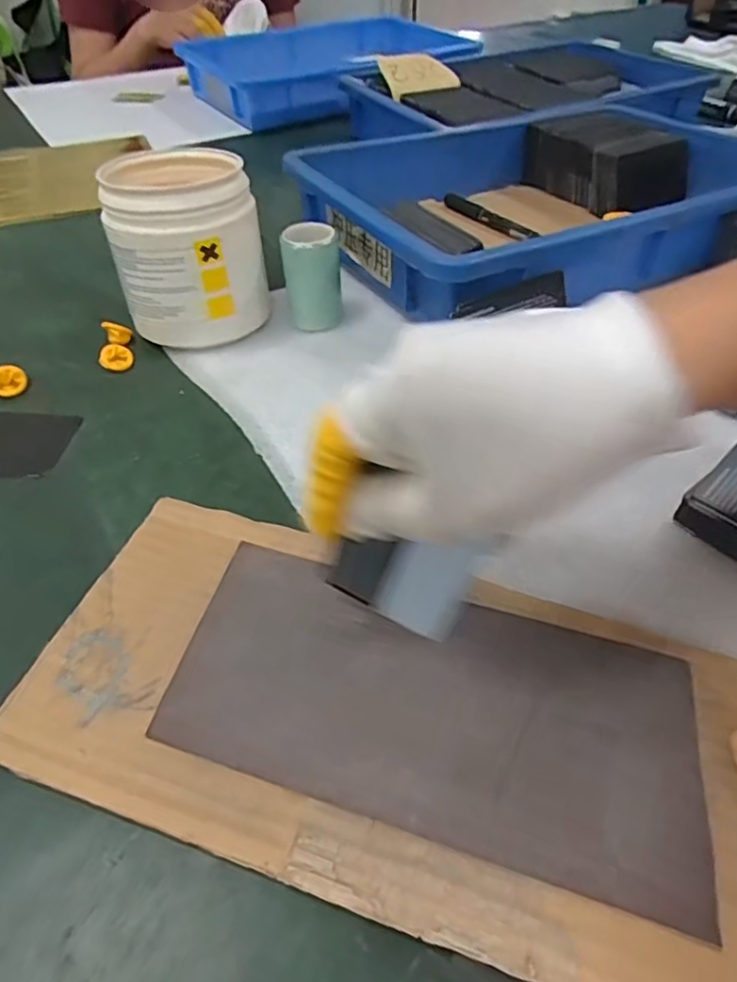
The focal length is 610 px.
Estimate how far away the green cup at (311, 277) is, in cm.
43.0
